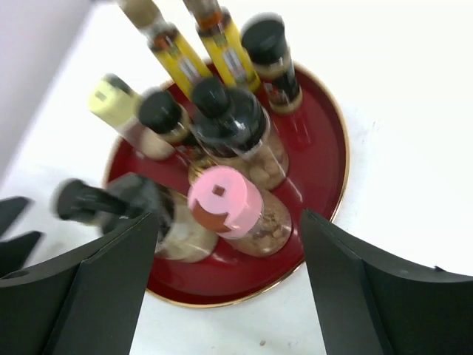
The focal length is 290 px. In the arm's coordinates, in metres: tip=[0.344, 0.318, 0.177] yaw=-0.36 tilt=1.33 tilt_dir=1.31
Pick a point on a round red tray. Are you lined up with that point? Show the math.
Round red tray: pixel (229, 277)
Where the gripper would land if it went straight down: (292, 261)
Error right in the image ≈ -0.067 m
Error up in the image ≈ -0.010 m
Image right, in the arm's axes = (cos(yaw), sin(yaw)) = (cos(-0.36), sin(-0.36)) = (0.936, -0.352)
Image up, in the arm's axes = (-sin(yaw), cos(yaw)) = (0.352, 0.936)
Move = error right · image right + error up · image up = -0.067 · (0.936, -0.352) + (-0.010) · (0.352, 0.936) = (-0.066, 0.014) m
Goal = tip + move = (0.344, 0.318) + (-0.066, 0.014) = (0.278, 0.332) m
Distance to move = √((-0.066)² + 0.014²) = 0.067 m
Lined up (within 0.02 m)? 0.067 ≥ 0.02, so no
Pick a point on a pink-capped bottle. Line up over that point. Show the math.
Pink-capped bottle: pixel (242, 212)
Where the gripper would land if it went straight down: (292, 261)
Error right in the image ≈ -0.011 m
Error up in the image ≈ 0.020 m
Image right, in the arm's axes = (cos(yaw), sin(yaw)) = (cos(-0.36), sin(-0.36)) = (0.936, -0.352)
Image up, in the arm's axes = (-sin(yaw), cos(yaw)) = (0.352, 0.936)
Move = error right · image right + error up · image up = -0.011 · (0.936, -0.352) + 0.020 · (0.352, 0.936) = (-0.003, 0.023) m
Goal = tip + move = (0.344, 0.318) + (-0.003, 0.023) = (0.341, 0.341) m
Distance to move = √((-0.003)² + 0.023²) = 0.023 m
Lined up before the move (within 0.02 m)? 0.023 ≥ 0.02, so no
